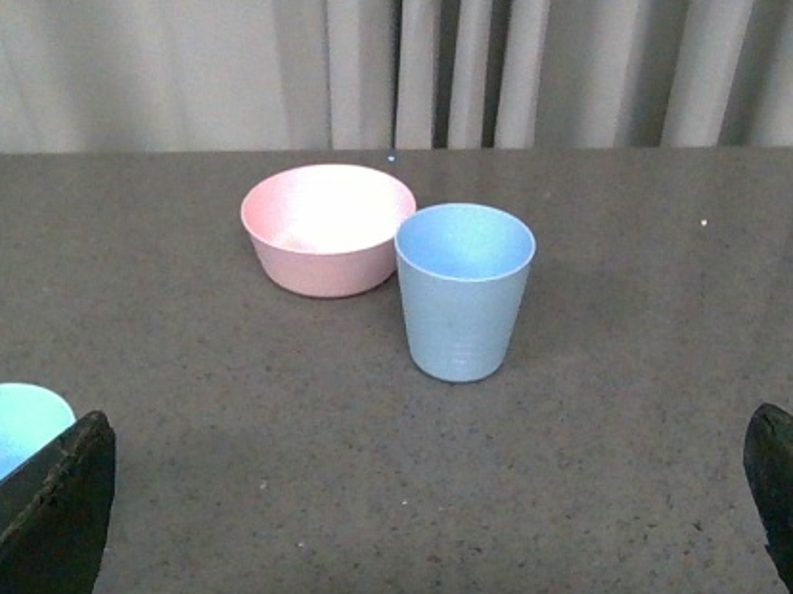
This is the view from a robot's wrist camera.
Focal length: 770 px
(1) teleop check: sideways distance from claw to the cup at (464, 290) in cm? Roughly is fine. Don't use digits.
Solution: four centimetres to the right
(2) How far to go forward till I'm level with the cup at (464, 290) in cm? Roughly is fine. Don't use digits.
Solution: twenty-six centimetres
